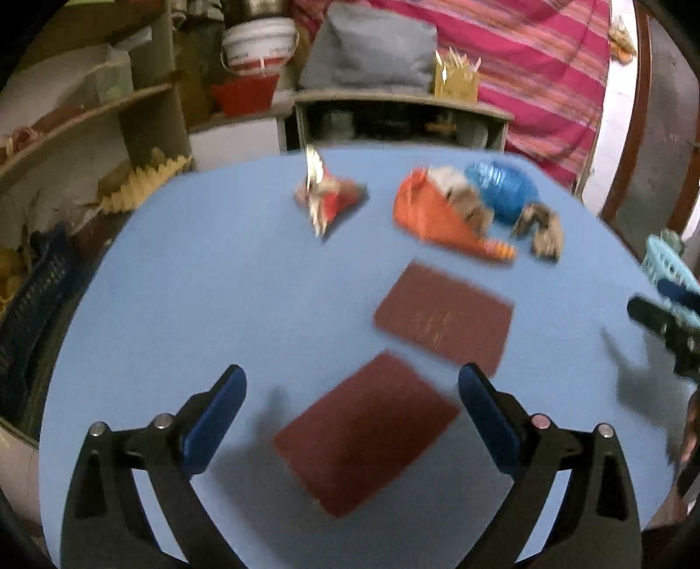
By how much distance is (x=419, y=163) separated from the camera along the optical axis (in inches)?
14.13

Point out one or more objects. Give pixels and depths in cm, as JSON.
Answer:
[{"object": "flat dark red block", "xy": [365, 433], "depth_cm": 11.8}, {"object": "blue desk", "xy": [197, 285], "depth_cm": 20.3}]

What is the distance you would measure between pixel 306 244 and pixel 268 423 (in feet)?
0.505

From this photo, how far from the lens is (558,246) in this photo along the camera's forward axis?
0.664 ft

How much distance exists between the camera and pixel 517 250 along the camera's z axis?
0.751ft

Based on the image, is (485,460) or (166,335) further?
(166,335)

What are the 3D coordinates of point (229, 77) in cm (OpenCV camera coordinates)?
(-46.3, -80.7, 71.8)

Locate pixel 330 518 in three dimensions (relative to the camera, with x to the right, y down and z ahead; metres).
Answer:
(-0.010, 0.113, 0.096)

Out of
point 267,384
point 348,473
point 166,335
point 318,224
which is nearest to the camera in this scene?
point 348,473

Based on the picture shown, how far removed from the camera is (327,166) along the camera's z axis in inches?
13.60

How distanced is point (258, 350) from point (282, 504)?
97 millimetres

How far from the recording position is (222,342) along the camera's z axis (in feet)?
0.546

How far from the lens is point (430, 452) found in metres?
0.118

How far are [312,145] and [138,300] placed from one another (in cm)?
85.9

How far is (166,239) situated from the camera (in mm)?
253

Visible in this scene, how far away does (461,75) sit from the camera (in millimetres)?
638

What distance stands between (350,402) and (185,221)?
0.282 m

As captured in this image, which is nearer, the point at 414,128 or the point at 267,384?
the point at 267,384
